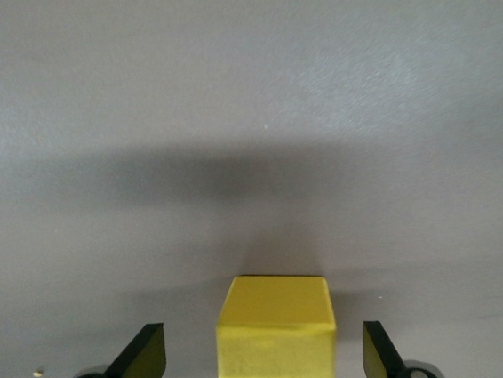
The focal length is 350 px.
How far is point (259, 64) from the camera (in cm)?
16.1
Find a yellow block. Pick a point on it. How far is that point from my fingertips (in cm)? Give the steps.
Where the fingertips would meet: pixel (263, 329), depth ≈ 16.4 cm
Yellow block: pixel (277, 323), depth ≈ 14.1 cm
Forward = object depth − fingertip depth = 14.1 − 16.4 = -2.3 cm
Right of the fingertips ≈ 0.7 cm
Down from the fingertips ≈ -1.1 cm
Total distance = √(forward² + right² + down²) = √((-2.3)² + 0.7² + (-1.1)²) = 2.6 cm
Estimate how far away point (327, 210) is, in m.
0.17
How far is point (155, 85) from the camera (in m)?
0.17
